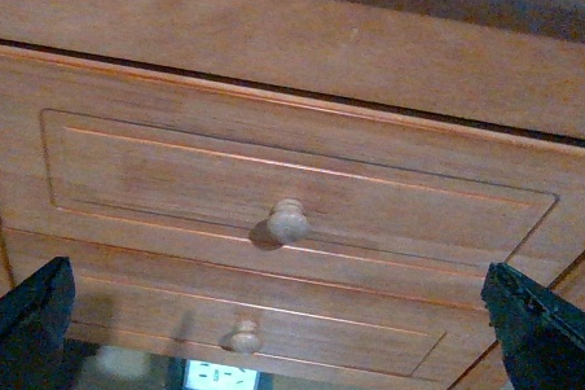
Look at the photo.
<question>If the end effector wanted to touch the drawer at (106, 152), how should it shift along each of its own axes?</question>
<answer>Left by 8 centimetres, down by 6 centimetres and forward by 17 centimetres</answer>
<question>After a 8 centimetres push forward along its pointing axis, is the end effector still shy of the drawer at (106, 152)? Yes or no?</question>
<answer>Yes</answer>
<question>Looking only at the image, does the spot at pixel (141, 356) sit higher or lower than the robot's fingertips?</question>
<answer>Lower</answer>
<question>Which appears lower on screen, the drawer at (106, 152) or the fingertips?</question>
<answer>The fingertips</answer>
